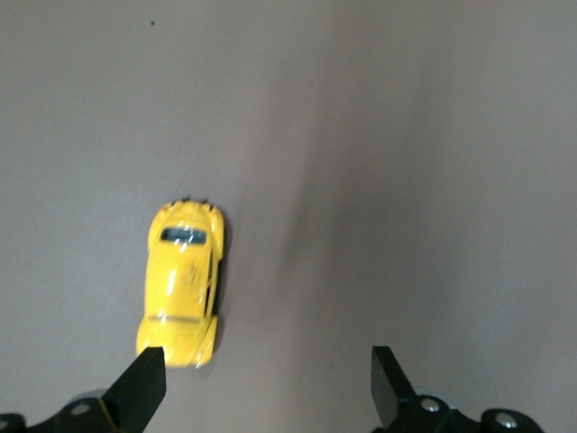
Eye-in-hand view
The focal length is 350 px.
To grasp the yellow beetle car at pixel <178, 322>, what opening width is needed? Give it in metres.
Answer: 0.041 m
The yellow beetle car at pixel <178, 322> — how long is it? Give it in metres.
Answer: 0.102 m
